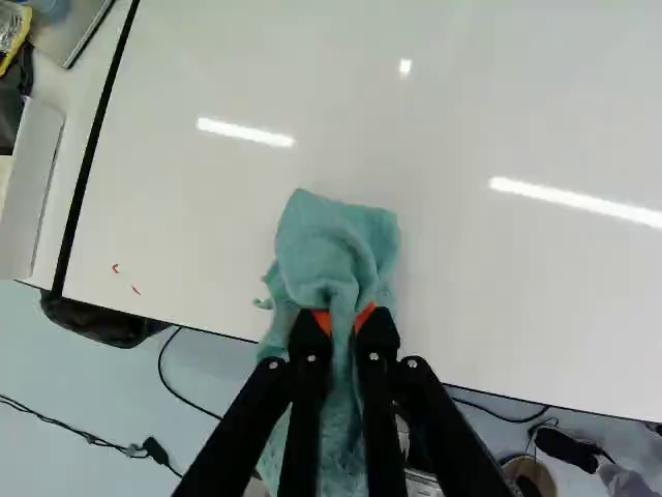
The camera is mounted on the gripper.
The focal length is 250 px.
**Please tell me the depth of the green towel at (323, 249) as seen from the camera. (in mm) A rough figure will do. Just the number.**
143

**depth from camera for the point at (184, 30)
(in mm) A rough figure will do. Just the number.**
283

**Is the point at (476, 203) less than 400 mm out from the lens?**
Yes

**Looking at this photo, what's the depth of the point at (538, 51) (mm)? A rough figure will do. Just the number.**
255

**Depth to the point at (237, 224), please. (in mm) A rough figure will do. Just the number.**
266

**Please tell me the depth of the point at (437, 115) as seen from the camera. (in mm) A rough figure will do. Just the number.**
258

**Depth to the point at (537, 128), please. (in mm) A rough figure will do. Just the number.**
251

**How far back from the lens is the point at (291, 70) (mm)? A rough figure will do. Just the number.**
271

